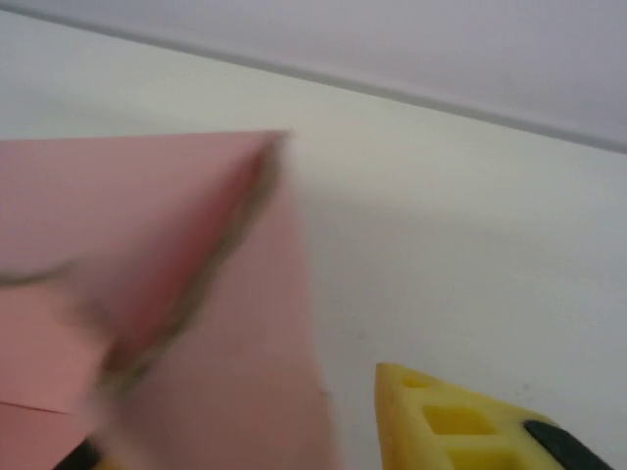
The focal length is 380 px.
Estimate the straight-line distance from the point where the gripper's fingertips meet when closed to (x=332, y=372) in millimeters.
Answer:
158

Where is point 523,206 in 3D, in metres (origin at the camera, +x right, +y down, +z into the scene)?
(0.180, -0.025, 0.329)

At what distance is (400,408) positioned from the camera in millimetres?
70

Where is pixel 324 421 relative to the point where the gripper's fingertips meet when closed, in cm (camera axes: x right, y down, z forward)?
(0.4, 7.5, 13.2)

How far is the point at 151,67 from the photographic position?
423 millimetres

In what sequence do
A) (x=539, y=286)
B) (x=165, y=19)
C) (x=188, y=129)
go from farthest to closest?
(x=165, y=19) → (x=188, y=129) → (x=539, y=286)

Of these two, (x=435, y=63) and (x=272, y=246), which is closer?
(x=272, y=246)

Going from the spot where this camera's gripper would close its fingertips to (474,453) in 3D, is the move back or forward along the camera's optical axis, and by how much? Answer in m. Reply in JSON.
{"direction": "back", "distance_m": 0.035}

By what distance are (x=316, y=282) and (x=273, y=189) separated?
0.316ft

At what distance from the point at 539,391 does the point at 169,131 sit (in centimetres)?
36.7

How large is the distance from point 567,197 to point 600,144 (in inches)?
4.10

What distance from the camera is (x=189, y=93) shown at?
398 millimetres

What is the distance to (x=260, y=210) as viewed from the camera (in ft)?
1.04

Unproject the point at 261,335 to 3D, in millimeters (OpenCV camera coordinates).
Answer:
(-36, 67, 254)

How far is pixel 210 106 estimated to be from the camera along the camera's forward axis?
388mm

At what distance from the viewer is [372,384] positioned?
9.45 inches

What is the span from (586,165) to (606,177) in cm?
2.0

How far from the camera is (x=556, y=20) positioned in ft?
1.06

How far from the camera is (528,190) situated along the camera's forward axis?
0.34 meters

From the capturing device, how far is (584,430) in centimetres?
22.9

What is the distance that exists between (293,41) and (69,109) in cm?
24.0

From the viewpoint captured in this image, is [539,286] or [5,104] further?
[5,104]

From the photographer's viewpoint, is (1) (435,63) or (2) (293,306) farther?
(1) (435,63)

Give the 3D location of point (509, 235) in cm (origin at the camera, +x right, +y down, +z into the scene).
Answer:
(15.8, 0.1, 31.1)

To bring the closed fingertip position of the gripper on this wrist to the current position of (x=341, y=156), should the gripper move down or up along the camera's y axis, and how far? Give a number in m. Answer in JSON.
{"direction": "up", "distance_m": 0.109}

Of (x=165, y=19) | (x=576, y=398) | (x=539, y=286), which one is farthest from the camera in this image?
(x=165, y=19)

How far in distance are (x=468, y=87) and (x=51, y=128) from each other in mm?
413
